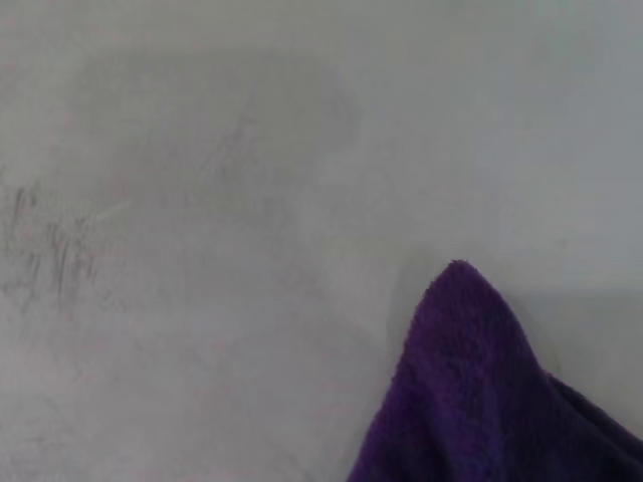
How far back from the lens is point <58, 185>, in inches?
8.9

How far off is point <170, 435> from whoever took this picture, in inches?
7.8

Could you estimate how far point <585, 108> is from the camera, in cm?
25.6

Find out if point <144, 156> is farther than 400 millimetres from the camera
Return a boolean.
False

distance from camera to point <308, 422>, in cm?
20.2

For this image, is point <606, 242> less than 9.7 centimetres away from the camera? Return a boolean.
False

